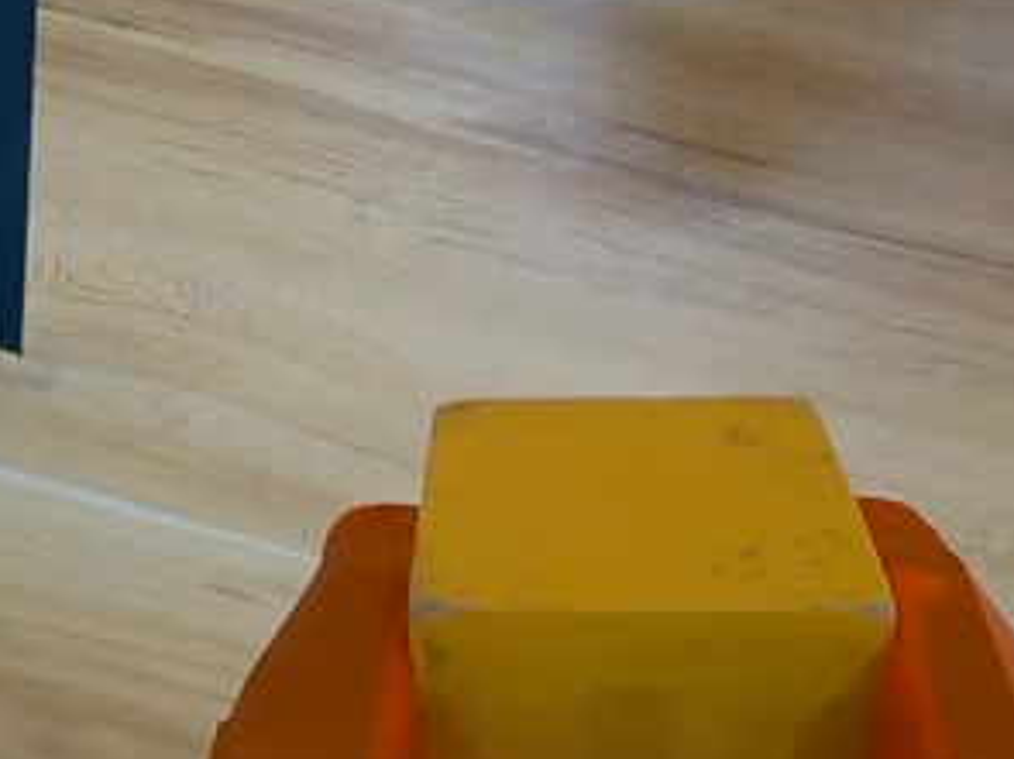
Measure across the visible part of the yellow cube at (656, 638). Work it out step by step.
Real span ≈ 4.2 cm
Opposite edges: (414, 638), (888, 638)
Apparent span = 888 - 414 = 474 px
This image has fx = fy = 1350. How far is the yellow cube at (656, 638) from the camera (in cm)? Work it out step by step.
Distance = focal length * real span / apparent span = 1350 * 4.2 / 474 = 12.0 cm
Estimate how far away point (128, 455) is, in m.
0.267
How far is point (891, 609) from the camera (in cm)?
11.9
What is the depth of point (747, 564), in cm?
12.3
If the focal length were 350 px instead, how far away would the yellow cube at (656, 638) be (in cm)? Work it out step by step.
Distance = focal length * real span / apparent span = 350 * 4.2 / 474 = 3.1 cm
